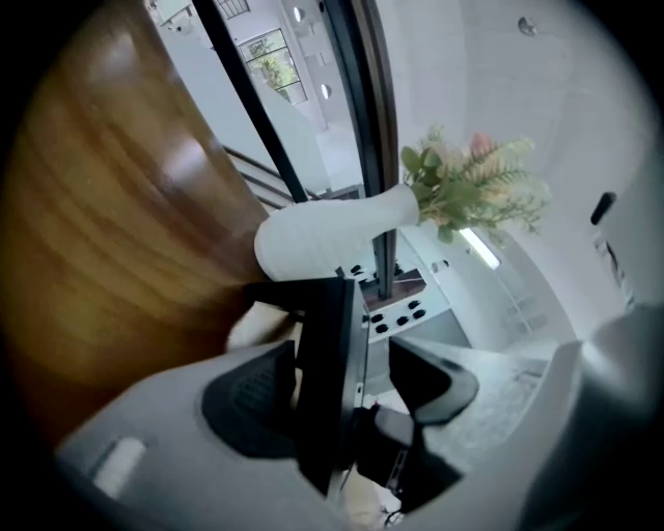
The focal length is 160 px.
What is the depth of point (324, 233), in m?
0.18
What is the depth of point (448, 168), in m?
0.14
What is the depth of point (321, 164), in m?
1.80
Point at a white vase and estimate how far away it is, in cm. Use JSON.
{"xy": [305, 241], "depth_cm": 17.4}
